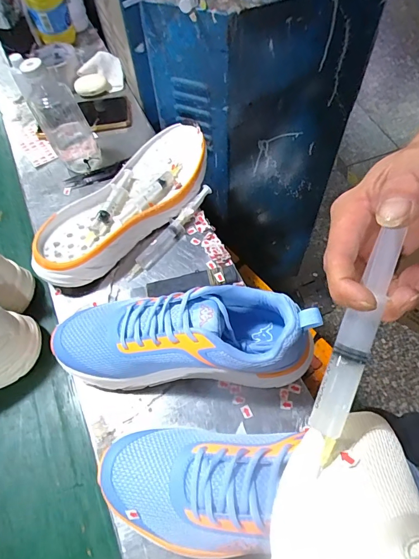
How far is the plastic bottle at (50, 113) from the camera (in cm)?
56.0
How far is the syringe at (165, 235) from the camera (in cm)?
52.9
